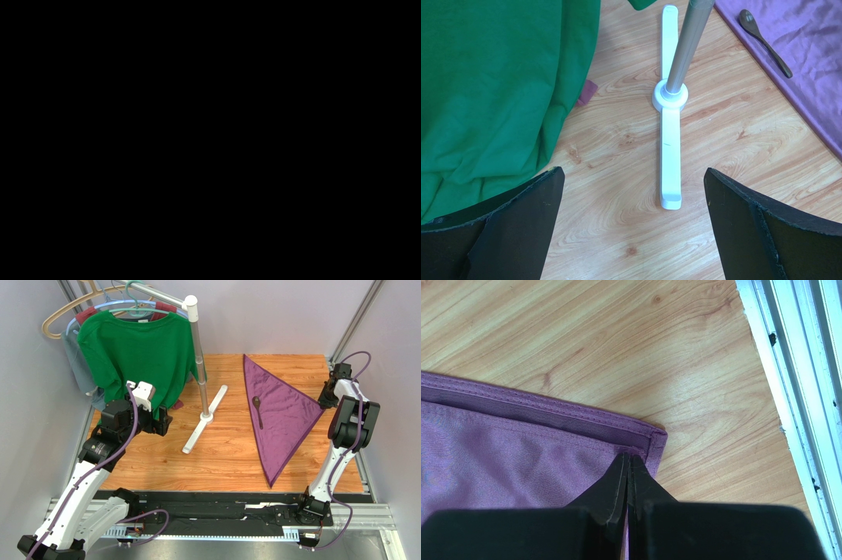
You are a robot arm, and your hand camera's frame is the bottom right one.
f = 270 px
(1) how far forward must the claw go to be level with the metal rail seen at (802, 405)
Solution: That'd be 0.038 m.
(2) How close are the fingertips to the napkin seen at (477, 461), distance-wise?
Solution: 0.089 m away.
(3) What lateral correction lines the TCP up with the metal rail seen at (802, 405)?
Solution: 0.112 m to the right or so.
